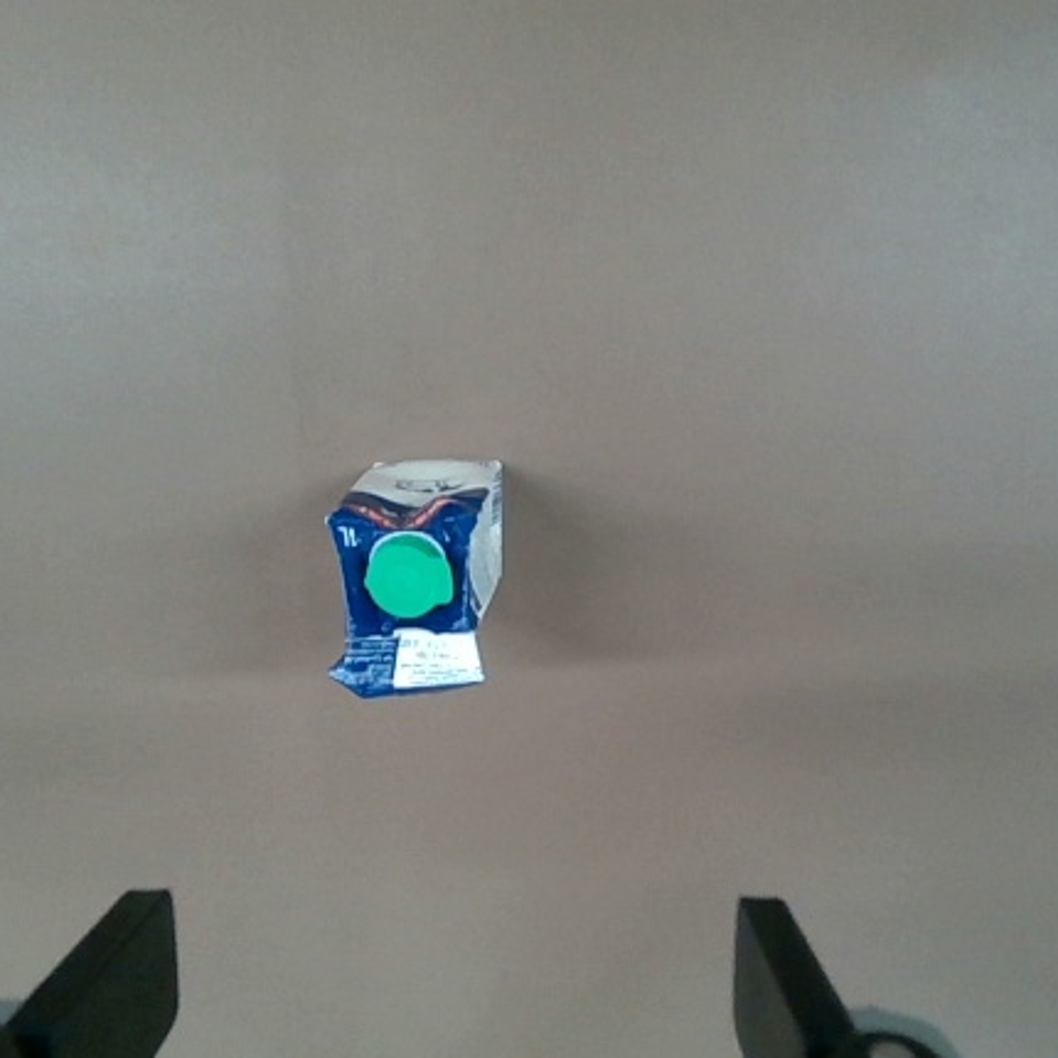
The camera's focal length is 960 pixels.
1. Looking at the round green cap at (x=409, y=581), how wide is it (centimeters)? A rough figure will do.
~3 centimeters.
